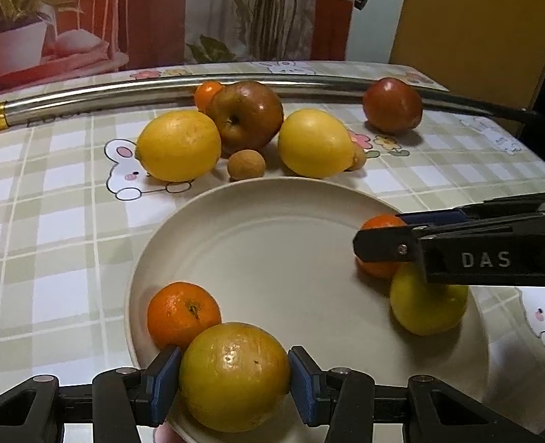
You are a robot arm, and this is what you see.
From where this photo was taken, how far away is the spot at (412, 344), in m? Round it.
0.20
I need to know if the spot at (16, 297) is closer than 0.08 metres to the camera.
No
If you measured from the camera, would the spot at (481, 279) or the spot at (138, 3) be closer?
spot at (481, 279)
Which one is closer to the lens, the spot at (392, 305) or the spot at (250, 421), in this image?
spot at (250, 421)
distance from camera to the spot at (261, 388), in m? Round it.
0.12
The spot at (392, 305) and the spot at (481, 279): distance, in m? Round it.
0.08
